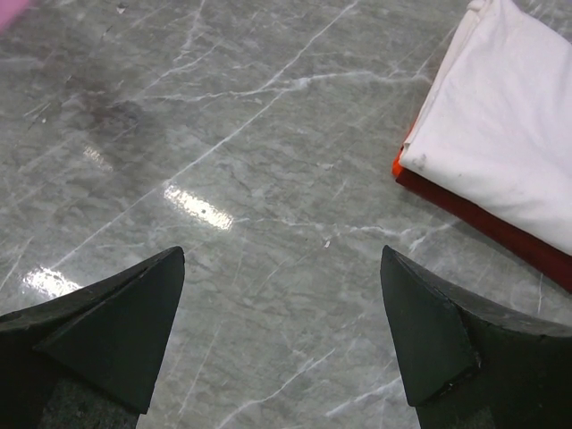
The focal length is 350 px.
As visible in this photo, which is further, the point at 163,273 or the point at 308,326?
the point at 308,326

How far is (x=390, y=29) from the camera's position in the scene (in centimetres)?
42.1

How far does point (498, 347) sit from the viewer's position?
6.3cm

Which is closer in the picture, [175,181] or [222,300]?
[222,300]

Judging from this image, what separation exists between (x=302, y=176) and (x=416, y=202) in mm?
123

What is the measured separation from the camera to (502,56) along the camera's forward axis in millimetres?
339

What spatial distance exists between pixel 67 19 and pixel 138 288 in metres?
0.44

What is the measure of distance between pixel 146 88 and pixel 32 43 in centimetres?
14.4

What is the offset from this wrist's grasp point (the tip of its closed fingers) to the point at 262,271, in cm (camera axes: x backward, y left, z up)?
(-19.6, 2.5, -3.9)

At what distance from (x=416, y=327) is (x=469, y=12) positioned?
399 mm

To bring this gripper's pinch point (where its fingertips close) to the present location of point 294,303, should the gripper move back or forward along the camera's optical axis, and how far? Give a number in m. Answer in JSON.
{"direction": "forward", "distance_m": 0.190}

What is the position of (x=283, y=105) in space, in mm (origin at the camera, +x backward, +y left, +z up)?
(-390, 10, 118)

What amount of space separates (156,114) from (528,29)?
39.1 centimetres

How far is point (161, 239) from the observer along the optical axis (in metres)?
0.35

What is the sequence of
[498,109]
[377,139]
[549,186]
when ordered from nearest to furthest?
[549,186] < [498,109] < [377,139]

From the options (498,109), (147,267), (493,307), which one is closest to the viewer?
(493,307)

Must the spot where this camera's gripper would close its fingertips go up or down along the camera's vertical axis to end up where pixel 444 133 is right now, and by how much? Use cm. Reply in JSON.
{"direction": "up", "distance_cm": 8.8}

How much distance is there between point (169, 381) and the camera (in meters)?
0.32

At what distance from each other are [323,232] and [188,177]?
0.15 meters

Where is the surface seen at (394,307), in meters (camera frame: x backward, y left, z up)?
(-0.128, -0.037, -0.035)

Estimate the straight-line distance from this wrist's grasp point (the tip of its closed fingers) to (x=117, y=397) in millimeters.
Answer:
76

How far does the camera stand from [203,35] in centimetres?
40.7

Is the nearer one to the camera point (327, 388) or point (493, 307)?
point (493, 307)

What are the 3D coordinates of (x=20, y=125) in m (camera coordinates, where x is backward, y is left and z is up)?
(-0.371, 0.291, 0.093)

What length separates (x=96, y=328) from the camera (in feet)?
0.28

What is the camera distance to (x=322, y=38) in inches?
16.27

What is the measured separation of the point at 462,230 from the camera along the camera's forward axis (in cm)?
36.4
